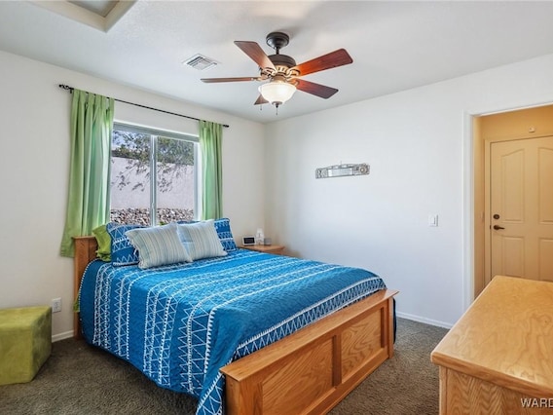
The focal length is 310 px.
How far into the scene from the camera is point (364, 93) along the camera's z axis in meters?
3.53

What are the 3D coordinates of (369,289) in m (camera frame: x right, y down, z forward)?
(0.74, 0.65, 2.51)

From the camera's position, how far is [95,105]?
299cm

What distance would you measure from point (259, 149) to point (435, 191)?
2541 mm

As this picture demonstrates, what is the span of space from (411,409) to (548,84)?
9.16 feet

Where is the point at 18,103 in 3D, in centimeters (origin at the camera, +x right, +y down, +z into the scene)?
(-221, -89, 257)

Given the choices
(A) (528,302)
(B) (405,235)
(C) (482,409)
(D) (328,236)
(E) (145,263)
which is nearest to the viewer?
(C) (482,409)

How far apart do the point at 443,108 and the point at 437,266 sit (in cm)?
161

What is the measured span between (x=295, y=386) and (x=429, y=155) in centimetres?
269

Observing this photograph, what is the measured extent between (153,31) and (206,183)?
80.2 inches

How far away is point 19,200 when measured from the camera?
2.58 m

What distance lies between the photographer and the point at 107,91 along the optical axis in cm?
311

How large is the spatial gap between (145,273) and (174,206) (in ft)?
4.84

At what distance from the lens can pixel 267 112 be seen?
428cm

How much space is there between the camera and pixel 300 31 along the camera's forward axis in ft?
7.27

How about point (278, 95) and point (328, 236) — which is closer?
point (278, 95)

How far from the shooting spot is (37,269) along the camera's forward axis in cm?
267

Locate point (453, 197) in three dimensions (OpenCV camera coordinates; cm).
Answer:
(176, -10, 319)

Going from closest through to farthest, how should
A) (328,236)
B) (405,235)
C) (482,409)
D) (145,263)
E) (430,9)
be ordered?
1. (482,409)
2. (430,9)
3. (145,263)
4. (405,235)
5. (328,236)

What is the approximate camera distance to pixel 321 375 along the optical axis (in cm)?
187

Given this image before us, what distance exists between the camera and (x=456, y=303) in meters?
3.16

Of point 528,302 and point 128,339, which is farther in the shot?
point 128,339

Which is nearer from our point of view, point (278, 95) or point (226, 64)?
point (278, 95)
